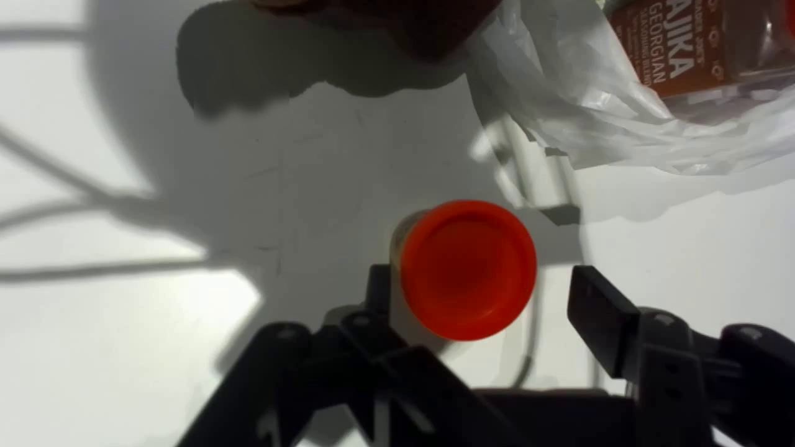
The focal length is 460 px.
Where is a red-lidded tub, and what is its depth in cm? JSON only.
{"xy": [469, 269], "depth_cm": 16.6}
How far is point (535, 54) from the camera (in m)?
0.18
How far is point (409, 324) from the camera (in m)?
0.22
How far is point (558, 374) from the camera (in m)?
0.24
